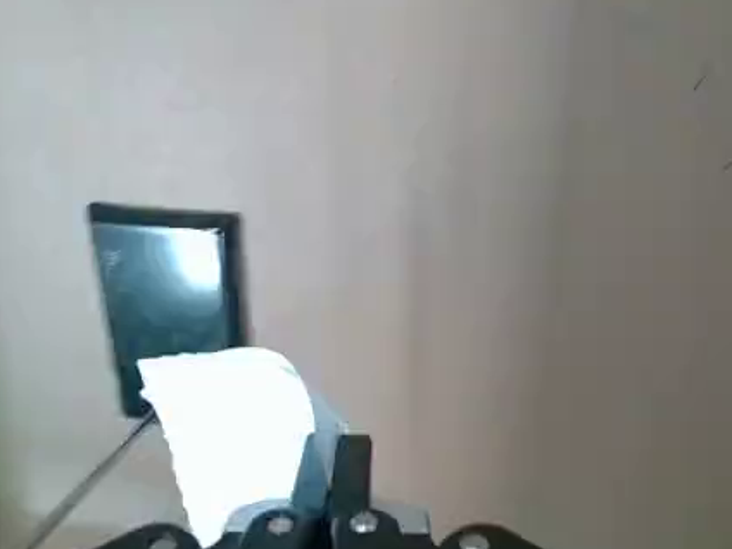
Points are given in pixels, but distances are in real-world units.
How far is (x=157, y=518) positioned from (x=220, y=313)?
27.4 cm

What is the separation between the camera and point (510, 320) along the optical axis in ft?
1.637

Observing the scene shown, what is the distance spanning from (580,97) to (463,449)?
0.980 ft

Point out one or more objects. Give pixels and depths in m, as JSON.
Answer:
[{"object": "filter paper", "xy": [237, 427], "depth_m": 0.175}]

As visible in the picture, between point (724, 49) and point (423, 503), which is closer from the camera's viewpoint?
point (724, 49)

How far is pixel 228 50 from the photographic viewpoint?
47.1 centimetres

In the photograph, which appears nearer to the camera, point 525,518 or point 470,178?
point 470,178

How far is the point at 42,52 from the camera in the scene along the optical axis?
51.1 centimetres

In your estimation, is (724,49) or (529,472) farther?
(529,472)

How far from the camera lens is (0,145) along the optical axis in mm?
559

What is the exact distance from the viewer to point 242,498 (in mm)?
164

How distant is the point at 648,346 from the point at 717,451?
3.99 inches

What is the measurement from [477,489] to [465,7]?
38.6 cm

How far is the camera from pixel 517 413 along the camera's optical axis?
0.531m

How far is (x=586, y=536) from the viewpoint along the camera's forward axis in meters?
0.563

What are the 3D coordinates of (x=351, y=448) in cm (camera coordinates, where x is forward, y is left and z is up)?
(14.0, 0.3, -3.5)

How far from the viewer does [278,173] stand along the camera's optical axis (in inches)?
19.69

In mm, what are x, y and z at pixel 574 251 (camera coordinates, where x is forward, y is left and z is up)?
(464, -145, 17)
